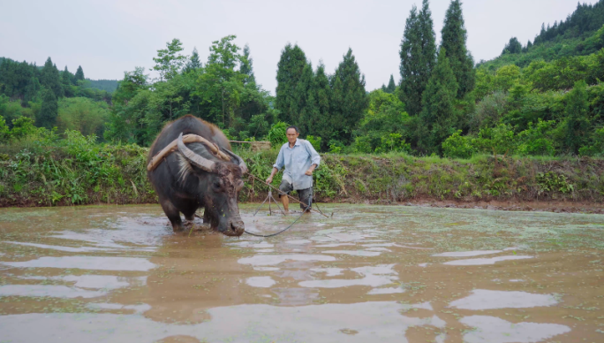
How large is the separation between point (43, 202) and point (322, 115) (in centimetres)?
2068

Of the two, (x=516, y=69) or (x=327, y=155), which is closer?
(x=327, y=155)

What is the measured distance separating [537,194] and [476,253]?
872 cm

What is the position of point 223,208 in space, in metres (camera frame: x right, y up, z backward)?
(-0.89, -0.42, -4.39)

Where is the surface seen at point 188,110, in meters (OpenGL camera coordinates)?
(-9.57, 5.10, -32.50)

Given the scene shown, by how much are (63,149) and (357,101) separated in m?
21.0

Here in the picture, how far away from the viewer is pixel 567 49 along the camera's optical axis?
151 ft

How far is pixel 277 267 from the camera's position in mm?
3193

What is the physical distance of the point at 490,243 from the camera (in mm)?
4203

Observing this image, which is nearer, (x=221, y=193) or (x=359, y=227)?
(x=221, y=193)

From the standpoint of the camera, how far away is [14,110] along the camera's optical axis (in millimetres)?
62344

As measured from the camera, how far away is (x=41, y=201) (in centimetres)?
856

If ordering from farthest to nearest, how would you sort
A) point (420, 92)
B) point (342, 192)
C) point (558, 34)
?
point (558, 34), point (420, 92), point (342, 192)

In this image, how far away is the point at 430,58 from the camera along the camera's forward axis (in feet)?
80.8

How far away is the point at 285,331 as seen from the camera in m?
1.95

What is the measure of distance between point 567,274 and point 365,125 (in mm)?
22159

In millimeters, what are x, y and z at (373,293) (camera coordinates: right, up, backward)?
(468, -795, -2506)

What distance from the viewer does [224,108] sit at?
108 ft

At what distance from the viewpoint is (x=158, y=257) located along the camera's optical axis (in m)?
3.54

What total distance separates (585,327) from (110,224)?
5.61m

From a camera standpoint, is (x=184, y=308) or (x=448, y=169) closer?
(x=184, y=308)

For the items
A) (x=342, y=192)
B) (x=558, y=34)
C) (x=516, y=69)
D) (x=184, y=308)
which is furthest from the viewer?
(x=558, y=34)

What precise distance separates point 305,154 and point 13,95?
305ft
